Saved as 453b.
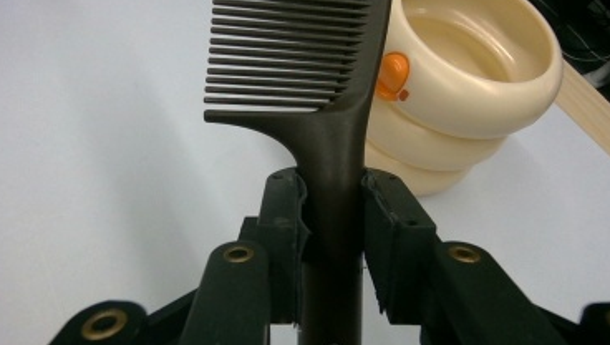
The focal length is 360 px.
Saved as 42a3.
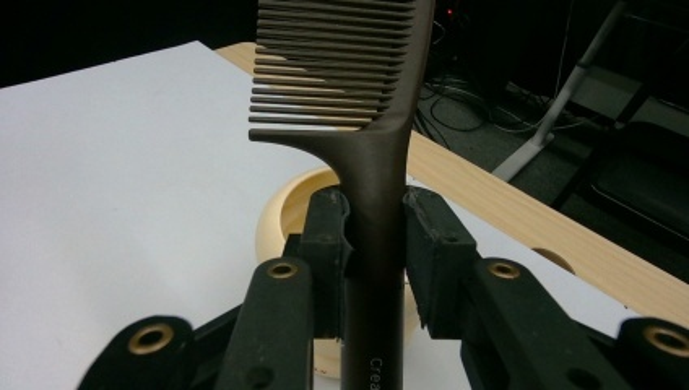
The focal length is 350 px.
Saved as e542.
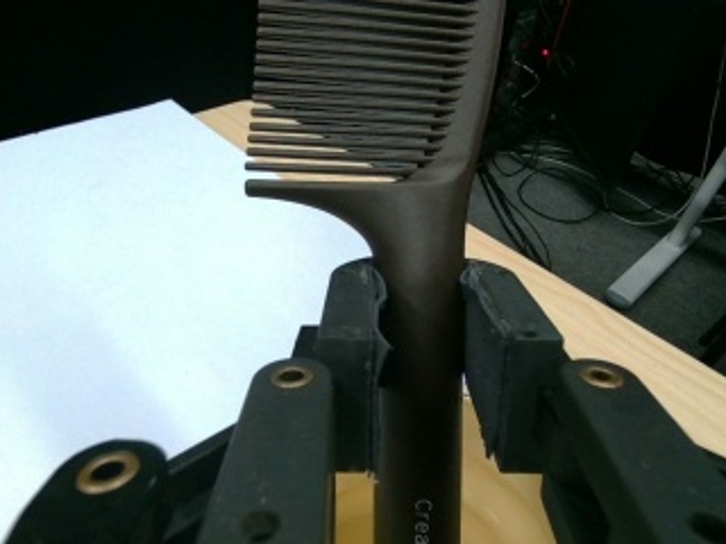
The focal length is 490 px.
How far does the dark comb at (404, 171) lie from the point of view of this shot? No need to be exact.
~86 mm
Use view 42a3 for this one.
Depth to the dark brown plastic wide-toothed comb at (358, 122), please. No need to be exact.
~87 mm
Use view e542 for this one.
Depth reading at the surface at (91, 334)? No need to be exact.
~270 mm
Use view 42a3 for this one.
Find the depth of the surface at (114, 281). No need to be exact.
~250 mm
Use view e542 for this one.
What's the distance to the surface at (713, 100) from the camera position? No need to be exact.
~1333 mm
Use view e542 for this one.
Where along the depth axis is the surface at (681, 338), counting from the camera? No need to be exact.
~1168 mm
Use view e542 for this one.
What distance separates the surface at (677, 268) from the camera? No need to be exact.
~1360 mm
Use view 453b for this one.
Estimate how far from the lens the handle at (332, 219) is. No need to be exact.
~84 mm
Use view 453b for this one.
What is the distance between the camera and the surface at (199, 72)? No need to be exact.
~251 mm
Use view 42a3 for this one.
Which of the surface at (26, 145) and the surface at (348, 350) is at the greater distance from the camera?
The surface at (26, 145)
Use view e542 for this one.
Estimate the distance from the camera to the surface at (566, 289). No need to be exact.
~350 mm
